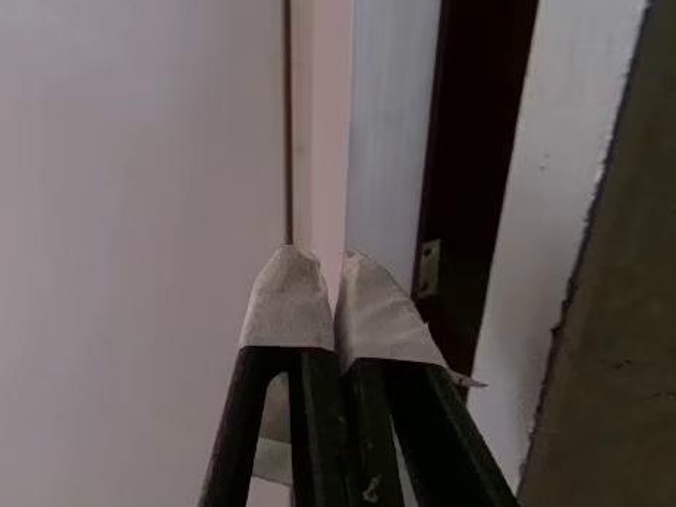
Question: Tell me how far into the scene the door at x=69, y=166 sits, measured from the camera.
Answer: 84.4 cm

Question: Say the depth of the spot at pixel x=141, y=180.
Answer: 82.7 cm

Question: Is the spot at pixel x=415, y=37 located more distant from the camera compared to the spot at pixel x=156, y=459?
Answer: no

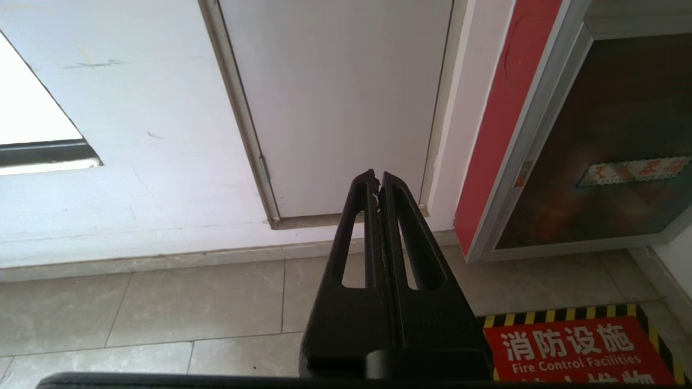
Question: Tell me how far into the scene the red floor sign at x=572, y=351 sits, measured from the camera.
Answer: 111.2 cm

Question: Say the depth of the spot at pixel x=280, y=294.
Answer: 129.6 cm

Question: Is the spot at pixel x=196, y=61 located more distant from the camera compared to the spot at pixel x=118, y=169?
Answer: no

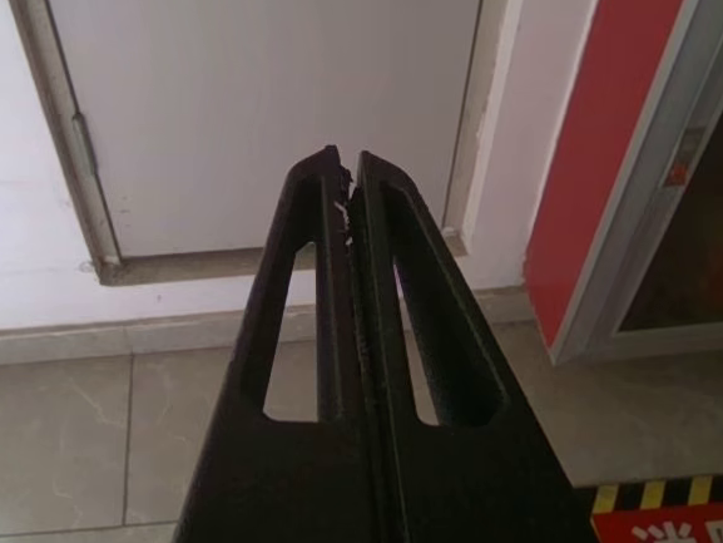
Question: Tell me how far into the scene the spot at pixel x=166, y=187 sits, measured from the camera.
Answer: 113.5 cm

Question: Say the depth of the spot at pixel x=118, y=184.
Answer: 111.8 cm

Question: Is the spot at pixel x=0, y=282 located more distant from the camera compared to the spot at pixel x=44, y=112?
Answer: yes

